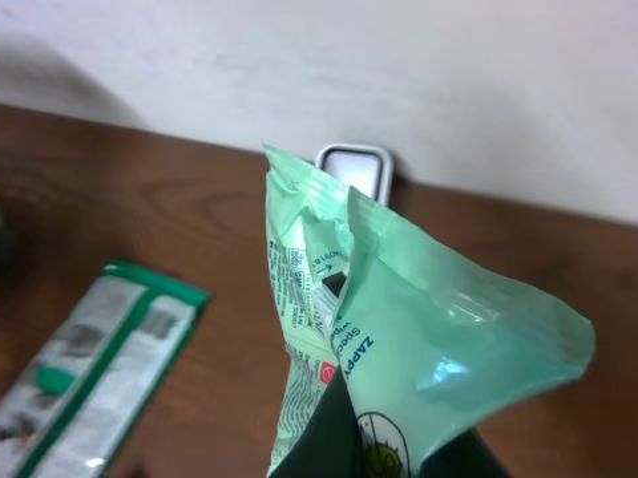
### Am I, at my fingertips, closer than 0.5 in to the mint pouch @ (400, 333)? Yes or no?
No

